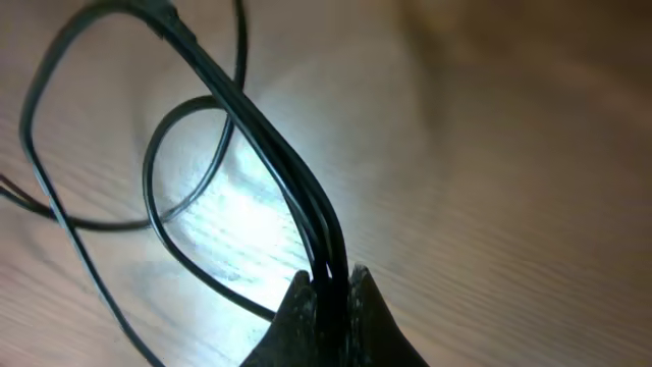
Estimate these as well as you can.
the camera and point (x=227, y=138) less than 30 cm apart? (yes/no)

Yes.

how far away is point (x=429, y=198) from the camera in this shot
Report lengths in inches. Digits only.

7.8

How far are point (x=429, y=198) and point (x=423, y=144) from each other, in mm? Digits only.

33

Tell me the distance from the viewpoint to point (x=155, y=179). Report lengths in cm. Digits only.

21.6

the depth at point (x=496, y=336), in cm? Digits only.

22.1

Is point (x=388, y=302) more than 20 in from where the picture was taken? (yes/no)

No.

